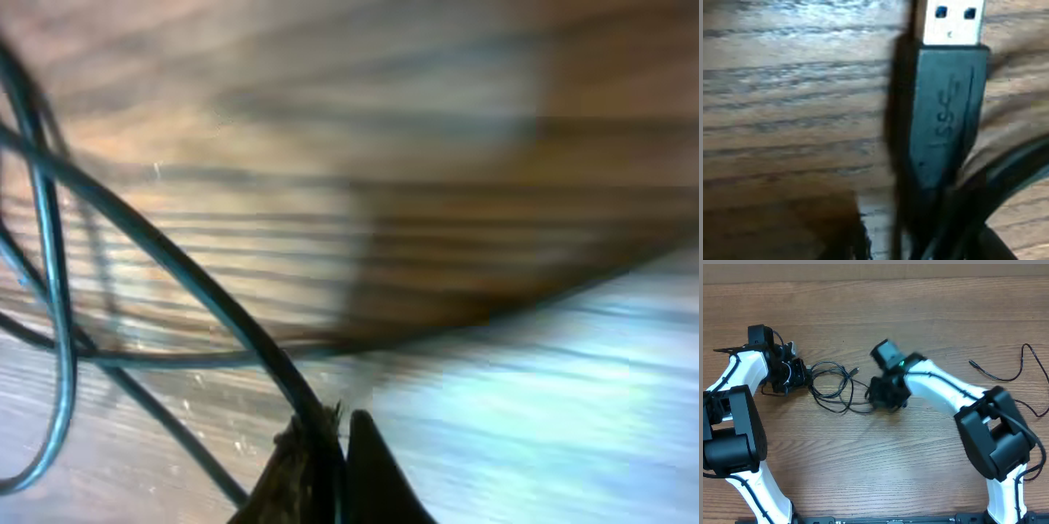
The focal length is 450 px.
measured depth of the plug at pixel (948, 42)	8.5 cm
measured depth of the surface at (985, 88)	9.1 cm
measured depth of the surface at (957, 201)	9.8 cm
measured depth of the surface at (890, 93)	8.9 cm
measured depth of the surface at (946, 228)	9.9 cm
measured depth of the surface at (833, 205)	9.5 cm
